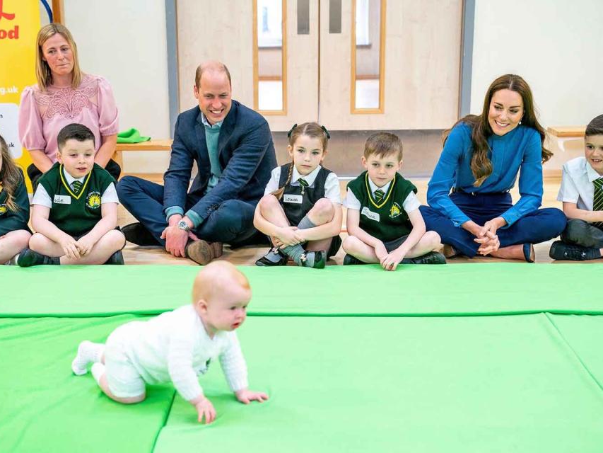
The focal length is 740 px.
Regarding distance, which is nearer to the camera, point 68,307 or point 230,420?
point 230,420

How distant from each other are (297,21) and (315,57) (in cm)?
27

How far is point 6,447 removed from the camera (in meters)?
1.58

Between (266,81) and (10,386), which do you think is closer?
(10,386)

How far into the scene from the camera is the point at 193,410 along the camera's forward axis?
174 centimetres

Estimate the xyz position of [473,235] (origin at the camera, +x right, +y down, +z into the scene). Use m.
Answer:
(0.76, 0.04, 3.27)

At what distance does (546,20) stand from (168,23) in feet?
8.43

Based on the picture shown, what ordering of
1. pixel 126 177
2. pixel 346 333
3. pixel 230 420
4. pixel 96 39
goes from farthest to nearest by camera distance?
pixel 96 39
pixel 126 177
pixel 346 333
pixel 230 420

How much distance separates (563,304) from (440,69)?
3008mm

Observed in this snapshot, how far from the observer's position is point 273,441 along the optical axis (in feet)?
5.28

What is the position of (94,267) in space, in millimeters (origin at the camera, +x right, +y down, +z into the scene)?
(-827, 162, 2953)

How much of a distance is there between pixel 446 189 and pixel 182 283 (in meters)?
1.30

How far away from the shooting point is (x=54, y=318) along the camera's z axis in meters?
2.33

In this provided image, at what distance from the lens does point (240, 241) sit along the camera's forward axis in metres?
3.47

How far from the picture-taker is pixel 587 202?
326 cm

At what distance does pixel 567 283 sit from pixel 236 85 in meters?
3.05

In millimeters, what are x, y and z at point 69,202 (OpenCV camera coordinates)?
(-957, -101, 3054)

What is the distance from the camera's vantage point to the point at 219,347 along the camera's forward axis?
1.67m

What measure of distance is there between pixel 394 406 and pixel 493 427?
0.76ft

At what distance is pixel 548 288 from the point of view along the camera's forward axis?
2.65m

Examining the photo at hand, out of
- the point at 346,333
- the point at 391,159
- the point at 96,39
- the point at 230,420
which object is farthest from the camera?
the point at 96,39

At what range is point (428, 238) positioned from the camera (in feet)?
9.93

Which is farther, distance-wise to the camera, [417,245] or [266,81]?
[266,81]
